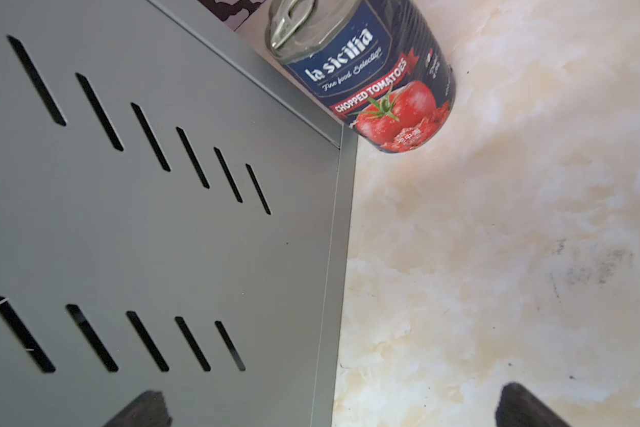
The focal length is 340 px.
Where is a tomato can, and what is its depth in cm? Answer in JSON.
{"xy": [349, 36], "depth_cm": 16.1}
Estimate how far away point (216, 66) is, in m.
0.177
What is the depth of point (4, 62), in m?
0.112
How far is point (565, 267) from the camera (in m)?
0.164
